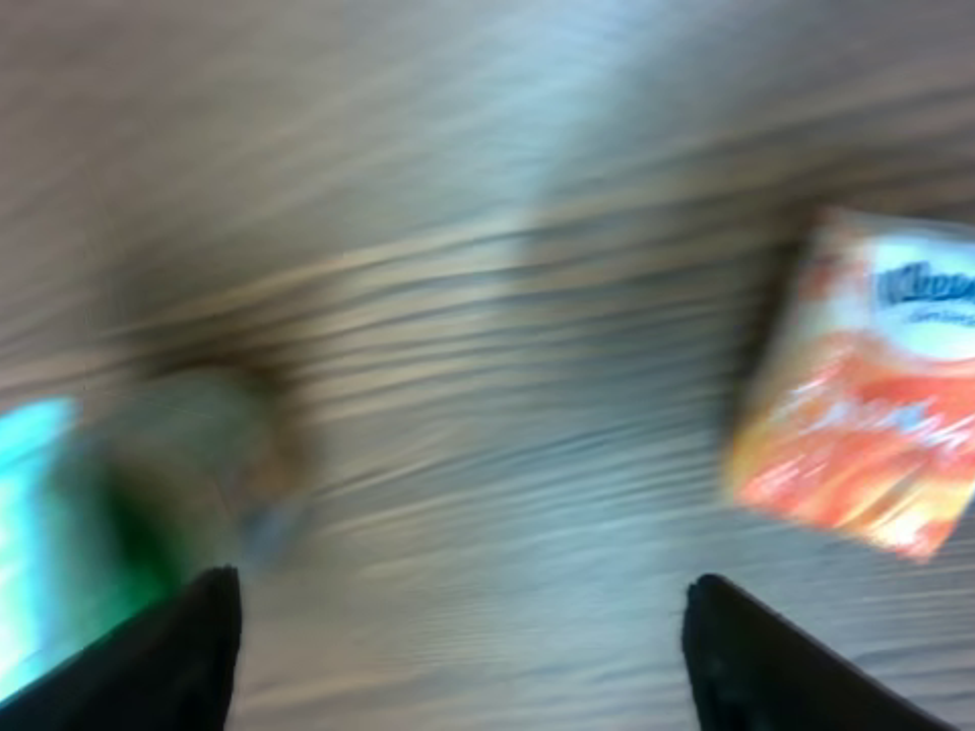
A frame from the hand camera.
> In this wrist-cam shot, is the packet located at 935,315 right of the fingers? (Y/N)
Y.
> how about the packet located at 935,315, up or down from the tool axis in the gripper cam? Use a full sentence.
To be aimed dead at the packet located at 935,315, I should move in my camera view up.
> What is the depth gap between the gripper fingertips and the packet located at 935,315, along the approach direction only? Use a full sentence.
Depth-wise, along the approach, the packet located at 935,315 lies in front of the fingers by 5.6cm.
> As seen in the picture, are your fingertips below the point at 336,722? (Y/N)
N.
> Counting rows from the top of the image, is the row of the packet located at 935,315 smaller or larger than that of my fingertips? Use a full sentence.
The row number is smaller for the packet located at 935,315.
